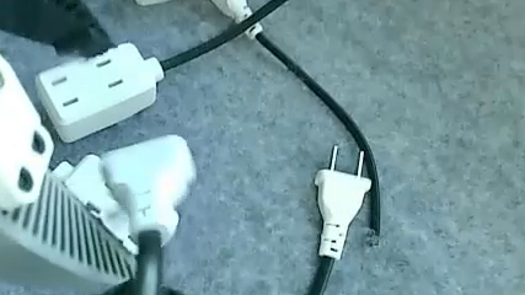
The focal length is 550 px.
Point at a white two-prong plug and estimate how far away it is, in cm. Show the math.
Location: (342, 191)
Edges: (319, 194), (358, 211)
Apparent size = sqrt((358 - 319)**2 + (211 - 194)**2) = 43 px
Actual size ~ 1.9 cm
Distance = focal length * actual size / apparent size = 550 * 1.9 / 43 = 24.3 cm
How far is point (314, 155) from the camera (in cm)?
26.6
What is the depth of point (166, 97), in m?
0.270
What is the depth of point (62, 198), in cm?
12.8
